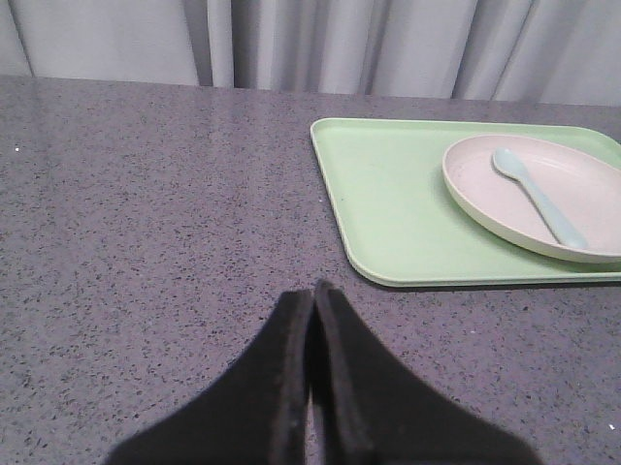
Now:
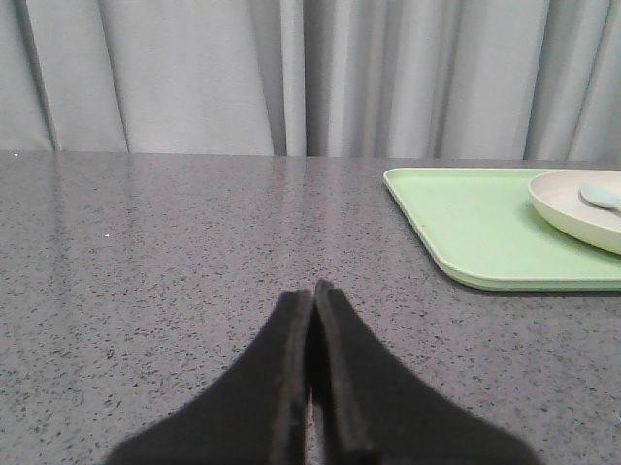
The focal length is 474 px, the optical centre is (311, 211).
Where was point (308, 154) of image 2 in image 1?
[235, 85]
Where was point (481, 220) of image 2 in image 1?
[397, 191]
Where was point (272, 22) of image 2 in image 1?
out of view
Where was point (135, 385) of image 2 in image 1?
[53, 417]
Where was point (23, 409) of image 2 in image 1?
out of view
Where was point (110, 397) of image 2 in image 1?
[30, 432]
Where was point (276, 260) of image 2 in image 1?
[194, 247]
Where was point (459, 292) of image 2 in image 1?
[363, 287]
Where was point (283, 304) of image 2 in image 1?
on the gripper
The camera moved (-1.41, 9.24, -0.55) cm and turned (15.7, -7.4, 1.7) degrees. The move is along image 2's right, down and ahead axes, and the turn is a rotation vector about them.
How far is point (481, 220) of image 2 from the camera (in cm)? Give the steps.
In image 1: (397, 191)
Lens distortion: small
With the camera's turn undone = (397, 191) rotated by (-15.7, 7.4, -1.7) degrees = (467, 321)
Disparity in y = 321 − 220 = 101 px
Pixels from centre = 321 − 211 = 110 px
Depth = (focal length × move down − pixels from centre × move ahead) ÷ disparity = (474 × 9.24 − 110 × (-0.55)) ÷ 101 = (4379.76 − (-60.5)) ÷ 101 = 4440.26 ÷ 101 = 44.0 cm
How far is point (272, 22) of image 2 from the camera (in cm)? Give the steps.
In image 1: out of view, so can't triangulate
Estimated depth ≈ 60.7 cm
